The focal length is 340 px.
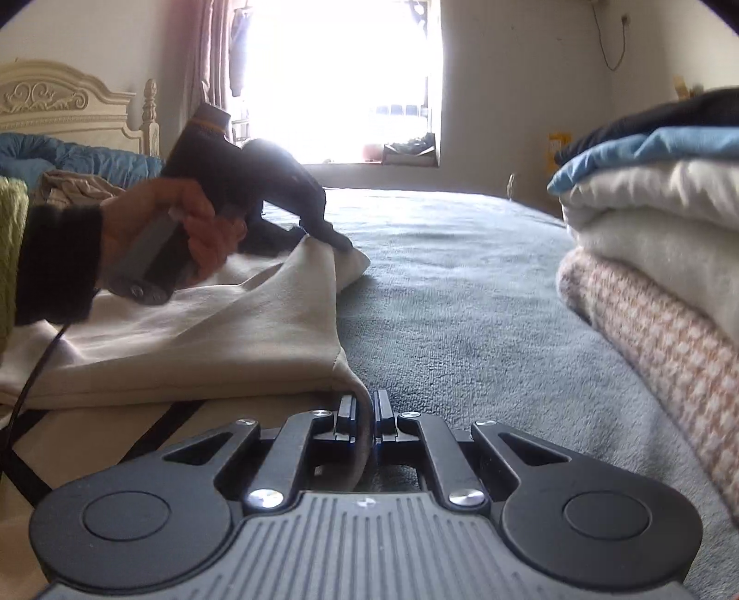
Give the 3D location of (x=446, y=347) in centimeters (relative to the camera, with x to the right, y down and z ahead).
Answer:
(5.0, 2.0, 21.5)

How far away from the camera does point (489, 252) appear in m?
0.455

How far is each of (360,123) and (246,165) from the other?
2.653 metres

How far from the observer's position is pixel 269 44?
1.920 metres

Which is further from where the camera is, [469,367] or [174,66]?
[174,66]

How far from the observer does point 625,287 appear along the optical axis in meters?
0.198

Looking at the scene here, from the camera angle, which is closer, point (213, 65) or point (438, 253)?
point (438, 253)

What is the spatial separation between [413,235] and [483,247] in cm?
11.6

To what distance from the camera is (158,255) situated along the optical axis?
0.185 metres

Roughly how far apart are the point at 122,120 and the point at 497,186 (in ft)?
7.340

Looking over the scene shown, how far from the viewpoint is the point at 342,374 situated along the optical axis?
0.142 m

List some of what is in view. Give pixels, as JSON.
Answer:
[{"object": "dark sleeve", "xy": [60, 263]}, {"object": "cream carved headboard", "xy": [69, 101]}, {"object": "bright window", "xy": [342, 78]}]

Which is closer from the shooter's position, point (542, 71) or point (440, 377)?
point (440, 377)

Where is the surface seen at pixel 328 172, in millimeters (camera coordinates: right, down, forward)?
(-251, -929, 2092)

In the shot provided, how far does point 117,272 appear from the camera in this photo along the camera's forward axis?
0.171 m

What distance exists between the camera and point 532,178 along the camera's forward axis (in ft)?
6.030

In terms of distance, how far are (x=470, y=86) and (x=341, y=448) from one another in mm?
2253

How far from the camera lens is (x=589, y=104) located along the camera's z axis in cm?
154.6
